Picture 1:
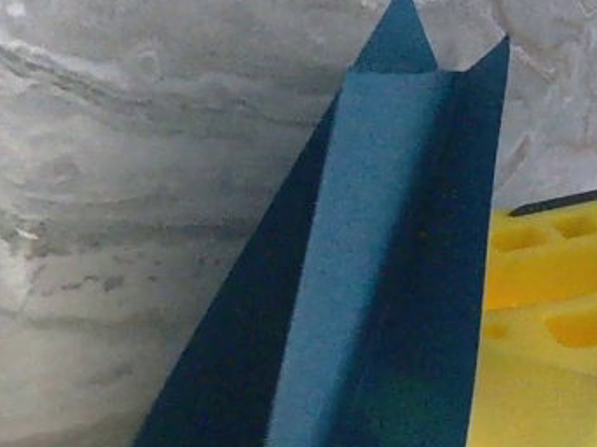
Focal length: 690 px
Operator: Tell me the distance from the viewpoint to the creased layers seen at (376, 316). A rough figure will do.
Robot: 11 centimeters
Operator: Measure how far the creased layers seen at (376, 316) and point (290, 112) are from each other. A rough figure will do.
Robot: 3 centimeters
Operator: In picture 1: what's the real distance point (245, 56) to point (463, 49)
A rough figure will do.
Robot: 6 centimeters
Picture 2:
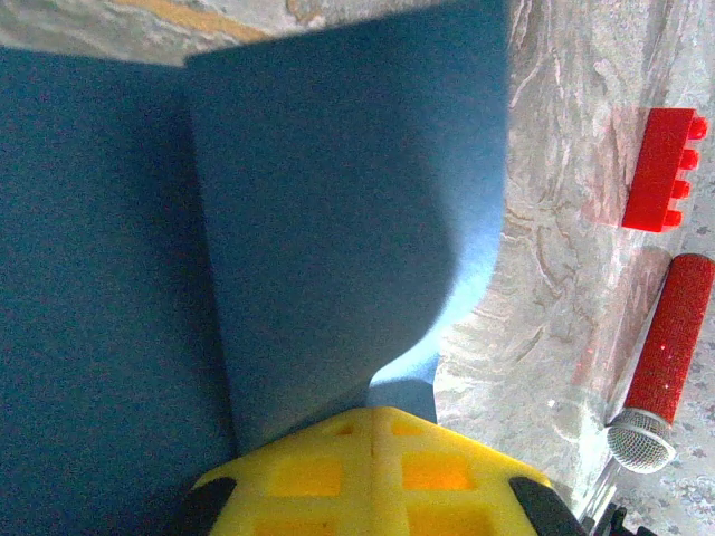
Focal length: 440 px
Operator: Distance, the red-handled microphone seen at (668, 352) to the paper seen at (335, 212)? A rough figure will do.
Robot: 46 centimeters
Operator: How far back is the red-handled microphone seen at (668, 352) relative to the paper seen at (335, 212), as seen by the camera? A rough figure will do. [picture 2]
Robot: 34 centimeters
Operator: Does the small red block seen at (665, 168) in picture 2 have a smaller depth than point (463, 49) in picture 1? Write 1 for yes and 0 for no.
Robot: 0
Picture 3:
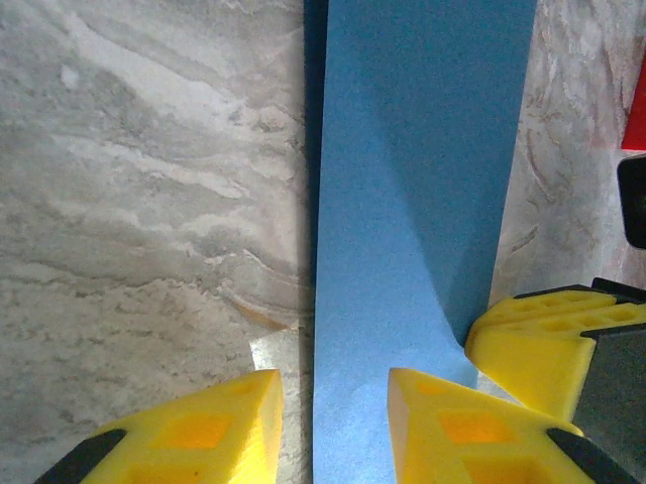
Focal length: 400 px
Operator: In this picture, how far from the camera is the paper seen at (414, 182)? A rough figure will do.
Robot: 12 centimeters
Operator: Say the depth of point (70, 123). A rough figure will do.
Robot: 6 centimeters
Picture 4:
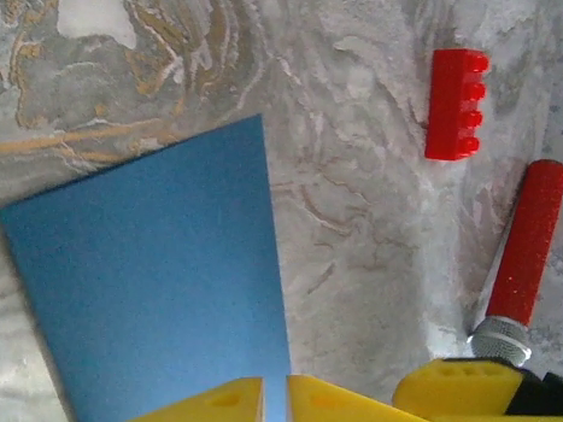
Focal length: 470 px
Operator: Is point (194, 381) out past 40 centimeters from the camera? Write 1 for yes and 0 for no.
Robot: 0
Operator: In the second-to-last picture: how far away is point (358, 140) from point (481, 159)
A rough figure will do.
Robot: 6 centimeters
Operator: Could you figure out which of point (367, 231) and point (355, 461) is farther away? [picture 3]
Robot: point (355, 461)
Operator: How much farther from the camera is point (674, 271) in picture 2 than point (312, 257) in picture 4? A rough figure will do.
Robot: 24 centimeters
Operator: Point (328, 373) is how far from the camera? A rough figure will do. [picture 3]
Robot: 11 centimeters
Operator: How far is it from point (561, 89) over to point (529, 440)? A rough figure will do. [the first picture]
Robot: 11 centimeters
